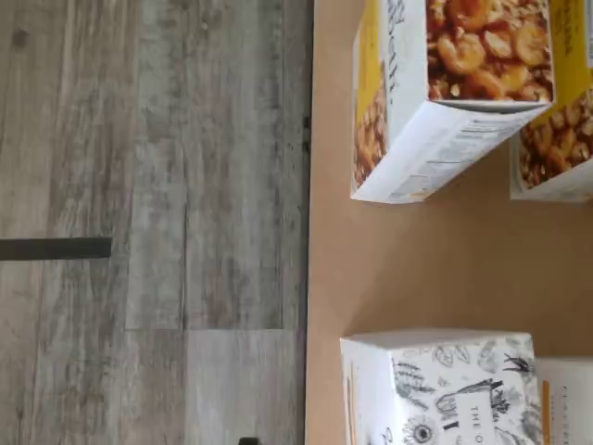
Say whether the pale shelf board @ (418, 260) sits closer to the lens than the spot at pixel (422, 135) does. No
